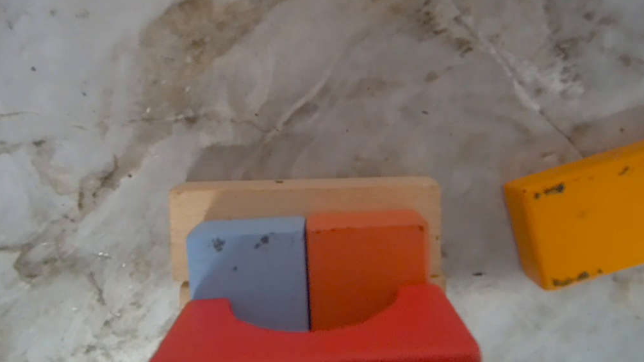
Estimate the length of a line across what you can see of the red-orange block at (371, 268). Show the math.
Real span ~ 2.9 cm
Edges: (308, 272), (429, 265)
Span in pixels = sqrt((429 - 308)**2 + (272 - 265)**2) = 121 px
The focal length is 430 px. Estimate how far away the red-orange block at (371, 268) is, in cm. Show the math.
Depth = focal length * real span / span in pixels = 430 * 2.9 / 121 = 10.3 cm
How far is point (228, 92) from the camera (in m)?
0.130
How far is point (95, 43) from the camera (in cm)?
12.9
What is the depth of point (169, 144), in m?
0.131
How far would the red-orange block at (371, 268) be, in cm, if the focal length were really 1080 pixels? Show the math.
Depth = focal length * real span / span in pixels = 1080 * 2.9 / 121 = 25.9 cm
